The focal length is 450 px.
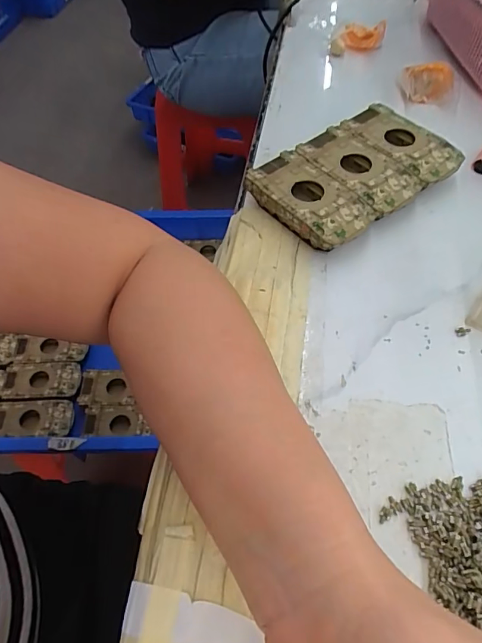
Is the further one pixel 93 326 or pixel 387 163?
pixel 387 163

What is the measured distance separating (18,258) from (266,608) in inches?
7.28

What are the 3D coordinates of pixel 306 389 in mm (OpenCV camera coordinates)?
(40, 41, 274)

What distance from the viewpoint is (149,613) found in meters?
0.211

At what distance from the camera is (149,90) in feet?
4.688

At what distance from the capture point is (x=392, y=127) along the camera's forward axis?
0.375 meters

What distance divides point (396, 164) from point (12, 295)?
0.940 ft

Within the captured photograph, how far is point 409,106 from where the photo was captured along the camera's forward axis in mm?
426

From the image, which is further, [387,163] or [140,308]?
[387,163]

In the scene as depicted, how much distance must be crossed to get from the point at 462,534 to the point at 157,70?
94.2 cm

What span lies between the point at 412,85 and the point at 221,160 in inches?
42.88

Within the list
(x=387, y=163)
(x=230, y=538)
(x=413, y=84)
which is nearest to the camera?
(x=230, y=538)

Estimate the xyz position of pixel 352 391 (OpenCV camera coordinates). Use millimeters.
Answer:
(67, 42, 271)

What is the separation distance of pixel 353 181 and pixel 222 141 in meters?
1.100

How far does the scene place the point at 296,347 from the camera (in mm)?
288

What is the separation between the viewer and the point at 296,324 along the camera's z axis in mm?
299

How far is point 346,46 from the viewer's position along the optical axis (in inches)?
18.84

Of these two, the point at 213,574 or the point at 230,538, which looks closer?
the point at 230,538

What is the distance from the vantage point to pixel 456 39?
45.2 centimetres

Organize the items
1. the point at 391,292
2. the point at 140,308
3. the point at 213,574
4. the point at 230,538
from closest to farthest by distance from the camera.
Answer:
the point at 230,538
the point at 213,574
the point at 140,308
the point at 391,292

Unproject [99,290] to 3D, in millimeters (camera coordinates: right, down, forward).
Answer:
(-80, -17, 253)

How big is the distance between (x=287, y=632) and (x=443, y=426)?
0.515ft

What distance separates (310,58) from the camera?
479 millimetres
